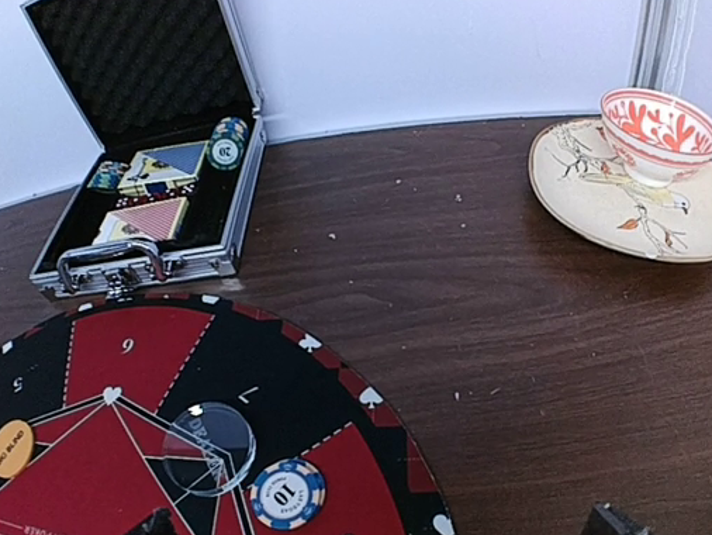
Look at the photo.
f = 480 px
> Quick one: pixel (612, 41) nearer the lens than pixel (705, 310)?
No.
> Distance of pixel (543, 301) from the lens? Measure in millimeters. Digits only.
316
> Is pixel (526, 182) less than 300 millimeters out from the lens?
No.
